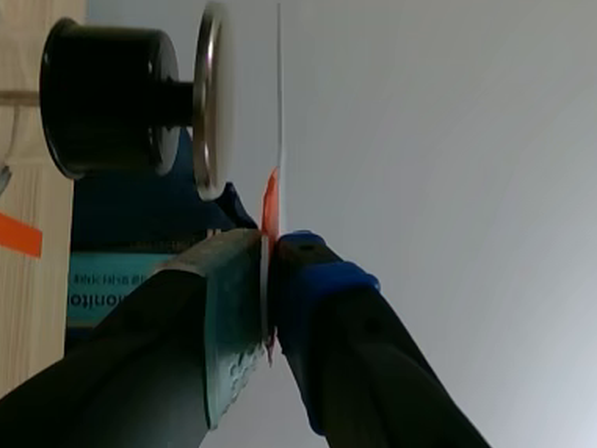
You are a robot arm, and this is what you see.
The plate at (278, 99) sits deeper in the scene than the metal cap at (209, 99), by 33.7 inches.
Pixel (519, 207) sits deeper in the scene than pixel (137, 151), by 37.6 inches.
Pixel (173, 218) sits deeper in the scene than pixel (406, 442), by 20.2 inches.
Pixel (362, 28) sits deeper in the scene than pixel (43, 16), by 19.2 inches.
